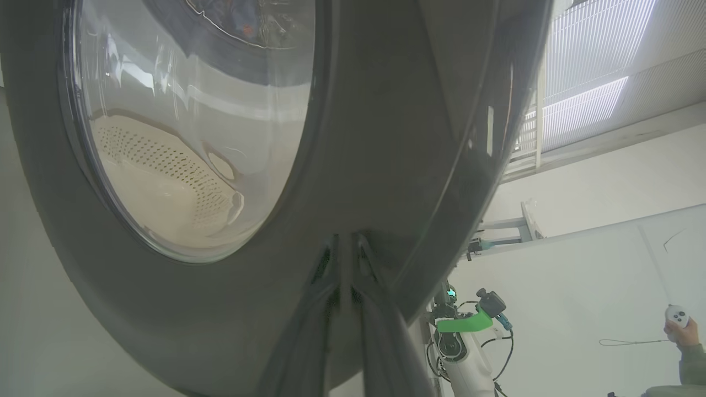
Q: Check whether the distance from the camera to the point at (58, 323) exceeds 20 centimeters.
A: yep
